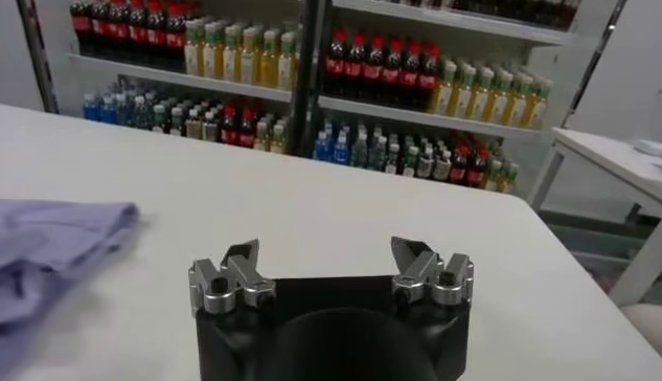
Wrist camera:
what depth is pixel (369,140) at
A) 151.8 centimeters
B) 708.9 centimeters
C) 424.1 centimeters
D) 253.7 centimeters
A
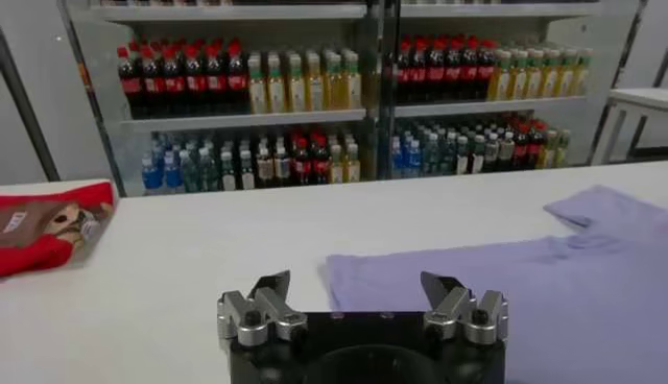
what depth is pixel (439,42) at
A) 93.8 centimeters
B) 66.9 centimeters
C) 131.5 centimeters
C
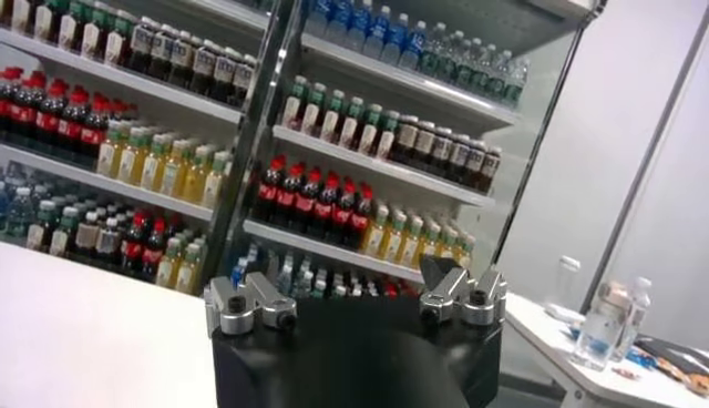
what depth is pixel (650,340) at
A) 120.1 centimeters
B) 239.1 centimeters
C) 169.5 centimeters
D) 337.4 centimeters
A
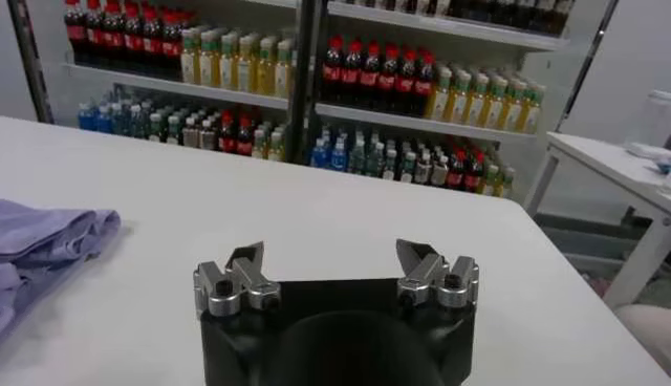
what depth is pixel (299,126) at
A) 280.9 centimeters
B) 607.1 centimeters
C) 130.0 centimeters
C
